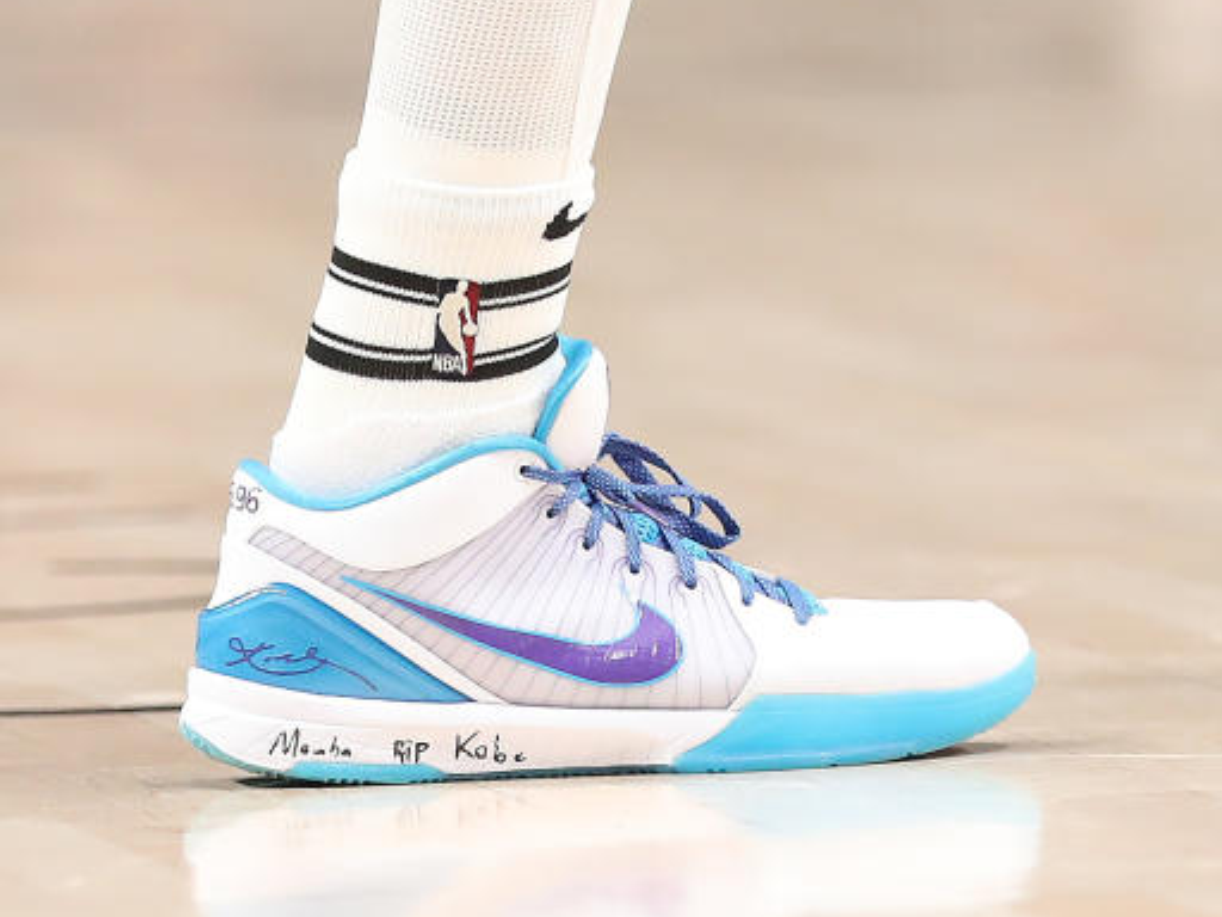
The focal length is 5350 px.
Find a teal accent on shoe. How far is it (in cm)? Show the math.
Location: (855, 727)
Endpoints: (674, 765), (1032, 688)
Apparent span = sqrt((1032 - 674)**2 + (765 - 688)**2) = 366 px
Real span ~ 13.9 cm
Depth = focal length * real span / apparent span = 5350 * 13.9 / 366 = 203.2 cm
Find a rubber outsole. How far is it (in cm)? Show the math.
Location: (719, 753)
Endpoints: (196, 746), (1027, 696)
Apparent span = sqrt((1027 - 196)**2 + (746 - 696)**2) = 833 px
Real span ~ 31.5 cm
Depth = focal length * real span / apparent span = 5350 * 31.5 / 833 = 202.3 cm
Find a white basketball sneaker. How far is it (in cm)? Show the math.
Location: (557, 629)
Endpoints: (213, 600), (1029, 657)
Apparent span = sqrt((1029 - 213)**2 + (657 - 600)**2) = 818 px
Real span ~ 30.6 cm
Depth = focal length * real span / apparent span = 5350 * 30.6 / 818 = 200.1 cm
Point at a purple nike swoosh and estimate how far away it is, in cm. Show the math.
Location: (566, 653)
Endpoints: (352, 583), (681, 660)
Apparent span = sqrt((681 - 352)**2 + (660 - 583)**2) = 338 px
Real span ~ 12.6 cm
Depth = focal length * real span / apparent span = 5350 * 12.6 / 338 = 199.4 cm
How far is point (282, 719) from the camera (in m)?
1.978
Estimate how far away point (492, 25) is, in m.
1.925
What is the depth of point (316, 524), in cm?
197.8
